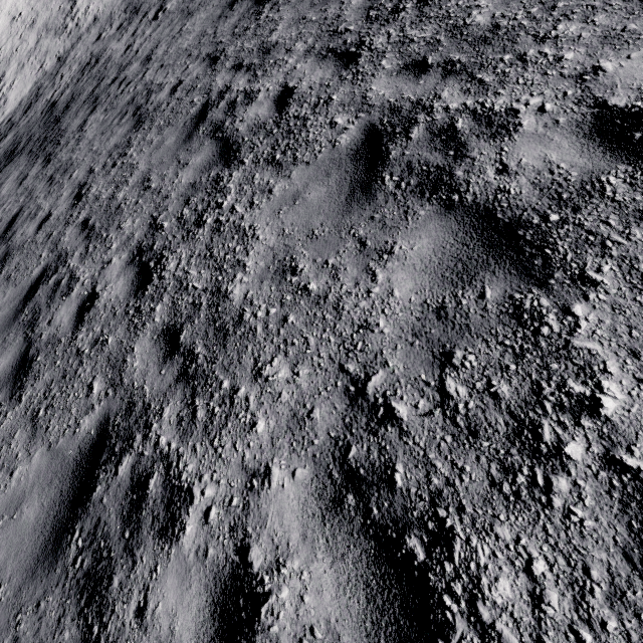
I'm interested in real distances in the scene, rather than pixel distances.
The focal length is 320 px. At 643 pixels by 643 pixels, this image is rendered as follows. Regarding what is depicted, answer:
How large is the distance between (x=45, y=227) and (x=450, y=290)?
8.03m

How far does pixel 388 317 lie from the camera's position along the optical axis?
2.38 metres

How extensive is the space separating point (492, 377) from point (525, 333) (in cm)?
35

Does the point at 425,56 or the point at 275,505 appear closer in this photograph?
the point at 275,505

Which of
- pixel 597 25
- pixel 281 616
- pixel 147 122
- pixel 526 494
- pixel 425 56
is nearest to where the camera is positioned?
pixel 526 494

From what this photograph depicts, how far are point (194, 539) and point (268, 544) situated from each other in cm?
60

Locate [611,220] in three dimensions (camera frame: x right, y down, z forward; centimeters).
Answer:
(185, -64, 205)

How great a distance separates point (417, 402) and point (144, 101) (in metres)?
9.53

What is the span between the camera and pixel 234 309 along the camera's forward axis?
10.2 feet

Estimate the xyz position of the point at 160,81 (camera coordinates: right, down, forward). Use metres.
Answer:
(-4.00, -5.95, 7.98)

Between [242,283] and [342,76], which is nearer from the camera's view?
[242,283]

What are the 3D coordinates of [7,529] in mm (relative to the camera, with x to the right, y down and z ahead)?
(-2939, 1952, 3010)

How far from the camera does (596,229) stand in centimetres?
206

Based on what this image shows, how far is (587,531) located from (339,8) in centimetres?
748

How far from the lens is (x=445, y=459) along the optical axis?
1821 mm

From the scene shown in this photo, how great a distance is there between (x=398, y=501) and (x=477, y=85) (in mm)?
3745

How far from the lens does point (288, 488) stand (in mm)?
2105

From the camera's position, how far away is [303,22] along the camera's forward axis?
5.81m

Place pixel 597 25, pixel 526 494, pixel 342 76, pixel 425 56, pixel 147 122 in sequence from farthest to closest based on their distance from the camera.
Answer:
pixel 147 122 → pixel 342 76 → pixel 425 56 → pixel 597 25 → pixel 526 494

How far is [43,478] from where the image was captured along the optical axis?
3129mm

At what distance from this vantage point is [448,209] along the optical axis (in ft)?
8.56

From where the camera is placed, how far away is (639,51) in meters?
2.56

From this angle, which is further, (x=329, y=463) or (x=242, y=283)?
(x=242, y=283)
